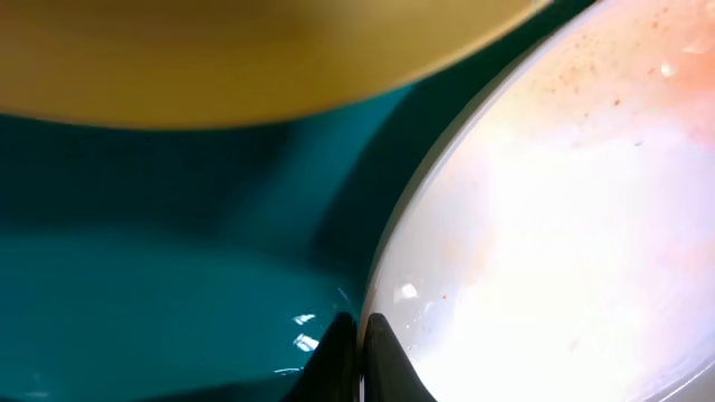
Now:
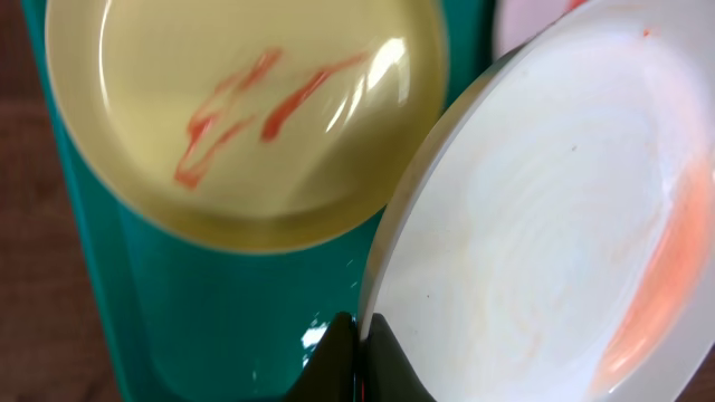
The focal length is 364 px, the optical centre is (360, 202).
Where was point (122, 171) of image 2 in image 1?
out of view
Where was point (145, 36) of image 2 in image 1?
out of view
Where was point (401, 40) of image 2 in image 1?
out of view
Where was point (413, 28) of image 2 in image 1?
out of view
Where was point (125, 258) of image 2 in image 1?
out of view
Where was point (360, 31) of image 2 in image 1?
out of view
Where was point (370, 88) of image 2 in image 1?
out of view
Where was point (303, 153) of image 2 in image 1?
out of view
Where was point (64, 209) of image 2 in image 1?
out of view
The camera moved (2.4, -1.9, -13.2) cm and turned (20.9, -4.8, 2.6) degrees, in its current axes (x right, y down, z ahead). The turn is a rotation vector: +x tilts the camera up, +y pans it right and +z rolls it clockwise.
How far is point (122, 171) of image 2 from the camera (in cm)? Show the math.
In image 1: out of view, so can't triangulate
Depth ≈ 18.2 cm
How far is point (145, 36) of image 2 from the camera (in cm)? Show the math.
In image 1: out of view, so can't triangulate
Depth ≈ 17.9 cm
